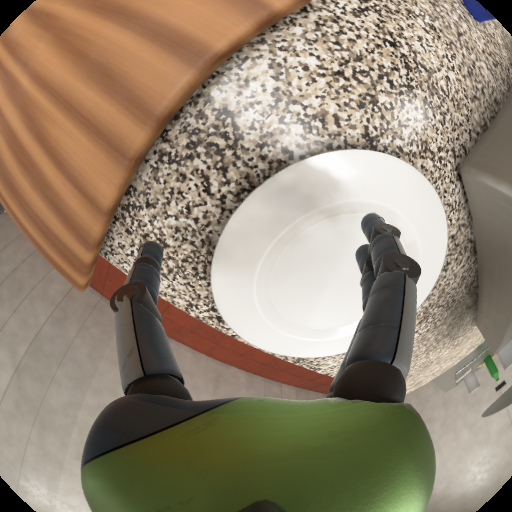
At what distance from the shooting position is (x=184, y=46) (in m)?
0.078

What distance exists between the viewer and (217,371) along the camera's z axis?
1.912 metres

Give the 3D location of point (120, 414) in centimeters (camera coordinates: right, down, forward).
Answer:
(-2.9, 3.4, 2.8)

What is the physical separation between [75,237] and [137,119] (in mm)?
148

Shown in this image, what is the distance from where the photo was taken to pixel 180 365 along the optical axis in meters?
1.684

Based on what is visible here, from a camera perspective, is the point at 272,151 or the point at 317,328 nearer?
the point at 272,151

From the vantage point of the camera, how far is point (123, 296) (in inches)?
3.00

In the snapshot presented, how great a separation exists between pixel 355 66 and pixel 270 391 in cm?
275.5

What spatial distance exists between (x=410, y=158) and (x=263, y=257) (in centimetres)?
17.0

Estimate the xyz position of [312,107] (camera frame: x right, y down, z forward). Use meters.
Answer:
(0.043, -0.113, 0.122)

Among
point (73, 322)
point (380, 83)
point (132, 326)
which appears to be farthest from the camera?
point (73, 322)

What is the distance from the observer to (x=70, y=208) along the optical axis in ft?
0.467

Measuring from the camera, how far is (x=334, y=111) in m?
0.122

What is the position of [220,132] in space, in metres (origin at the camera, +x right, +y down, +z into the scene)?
(-0.027, -0.096, 0.136)

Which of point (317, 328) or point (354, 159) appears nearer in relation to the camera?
point (354, 159)

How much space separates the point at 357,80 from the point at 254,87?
0.274ft

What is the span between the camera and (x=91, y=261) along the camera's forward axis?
0.601 ft

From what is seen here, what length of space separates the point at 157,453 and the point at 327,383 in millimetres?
3199

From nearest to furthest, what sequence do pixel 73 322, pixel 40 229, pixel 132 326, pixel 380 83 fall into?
pixel 132 326 < pixel 380 83 < pixel 40 229 < pixel 73 322

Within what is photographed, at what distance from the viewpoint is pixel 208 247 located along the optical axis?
19.4 cm

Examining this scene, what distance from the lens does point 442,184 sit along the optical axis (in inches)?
5.58

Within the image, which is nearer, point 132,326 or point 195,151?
point 132,326

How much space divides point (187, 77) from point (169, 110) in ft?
0.090
